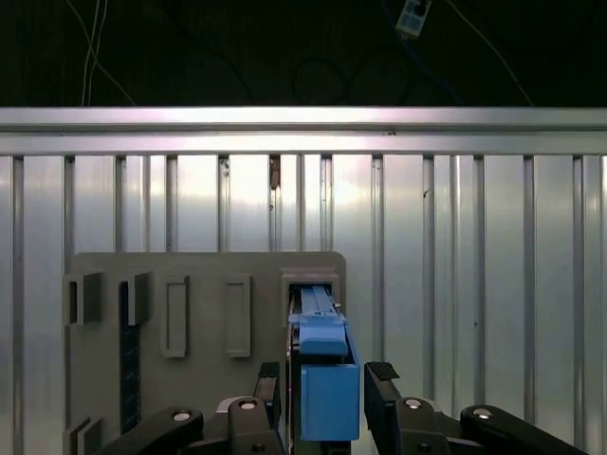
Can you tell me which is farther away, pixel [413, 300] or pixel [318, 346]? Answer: pixel [413, 300]
